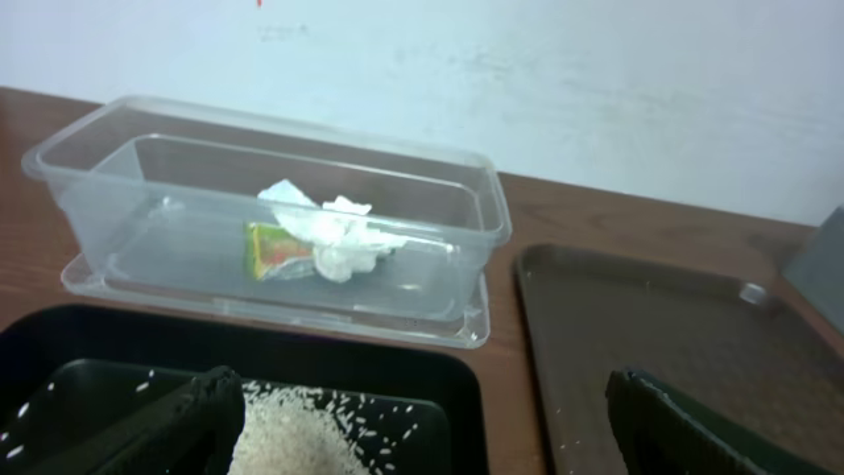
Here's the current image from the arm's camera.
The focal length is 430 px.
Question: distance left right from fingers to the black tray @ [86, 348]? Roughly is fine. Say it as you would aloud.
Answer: twenty-one centimetres to the left

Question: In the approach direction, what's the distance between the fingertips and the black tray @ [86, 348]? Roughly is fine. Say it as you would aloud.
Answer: fourteen centimetres

